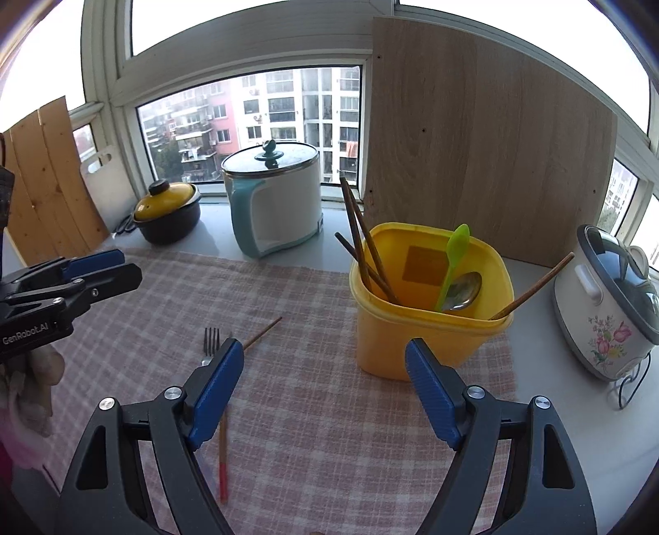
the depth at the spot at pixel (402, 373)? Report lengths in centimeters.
24.8

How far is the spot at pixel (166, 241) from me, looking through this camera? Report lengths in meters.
0.457

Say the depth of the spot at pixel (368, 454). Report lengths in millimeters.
206

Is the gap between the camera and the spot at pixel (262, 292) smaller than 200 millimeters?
No

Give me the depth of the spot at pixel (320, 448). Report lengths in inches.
8.4

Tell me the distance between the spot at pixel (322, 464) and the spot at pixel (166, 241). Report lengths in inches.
19.4

